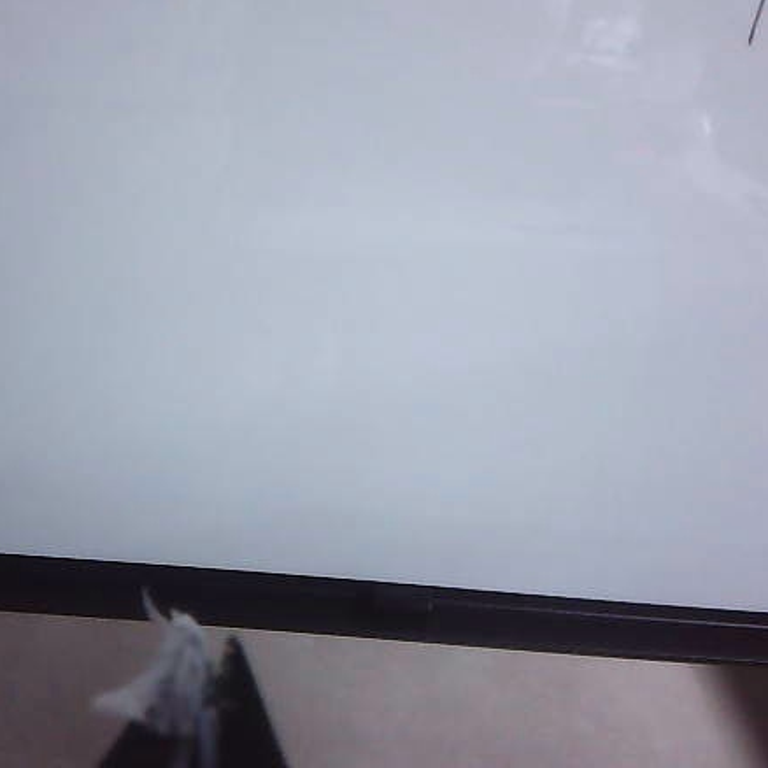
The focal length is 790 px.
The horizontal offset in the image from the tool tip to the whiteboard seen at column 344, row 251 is 3.3 centimetres to the right.
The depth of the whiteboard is 35.7 centimetres.
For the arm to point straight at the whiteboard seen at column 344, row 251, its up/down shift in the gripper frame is 5.5 centimetres down.
